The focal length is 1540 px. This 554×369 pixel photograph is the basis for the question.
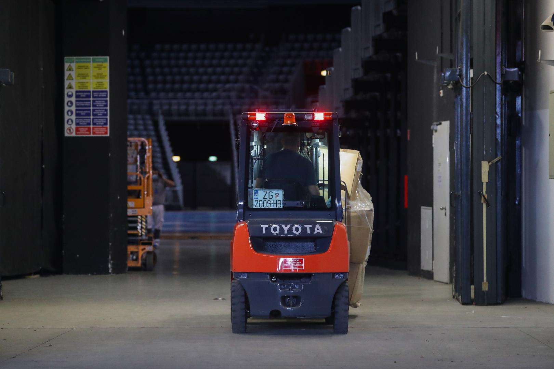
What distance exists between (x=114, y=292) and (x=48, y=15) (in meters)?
5.69

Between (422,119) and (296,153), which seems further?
(422,119)

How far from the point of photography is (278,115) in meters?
13.9

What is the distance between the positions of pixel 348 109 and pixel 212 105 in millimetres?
36475

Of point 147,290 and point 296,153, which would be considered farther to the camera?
point 147,290

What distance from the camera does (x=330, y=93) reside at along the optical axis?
32.7 m

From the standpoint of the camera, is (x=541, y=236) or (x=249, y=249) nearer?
(x=249, y=249)

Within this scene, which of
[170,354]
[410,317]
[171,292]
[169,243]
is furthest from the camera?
[169,243]

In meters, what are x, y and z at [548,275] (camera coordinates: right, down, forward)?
(3.07, 1.03, 17.39)

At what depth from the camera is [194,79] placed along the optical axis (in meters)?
72.2

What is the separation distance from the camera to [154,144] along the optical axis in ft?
212

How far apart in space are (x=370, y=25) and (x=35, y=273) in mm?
6679

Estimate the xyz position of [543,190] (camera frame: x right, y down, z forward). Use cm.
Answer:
(303, 7, 1750)

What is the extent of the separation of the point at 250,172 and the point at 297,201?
0.50 m

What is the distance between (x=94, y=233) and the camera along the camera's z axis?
23.0 m

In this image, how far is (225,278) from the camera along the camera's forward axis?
2281 cm

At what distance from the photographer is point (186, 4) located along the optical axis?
211ft

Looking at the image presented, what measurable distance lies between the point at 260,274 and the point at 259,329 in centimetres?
125

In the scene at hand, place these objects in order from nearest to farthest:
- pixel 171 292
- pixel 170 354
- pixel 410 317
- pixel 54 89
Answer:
1. pixel 170 354
2. pixel 410 317
3. pixel 171 292
4. pixel 54 89

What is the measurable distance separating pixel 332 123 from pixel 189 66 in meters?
60.6

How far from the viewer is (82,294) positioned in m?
19.3

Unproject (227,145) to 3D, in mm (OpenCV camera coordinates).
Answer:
(-2200, -1728, 68562)

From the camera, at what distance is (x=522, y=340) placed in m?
13.2
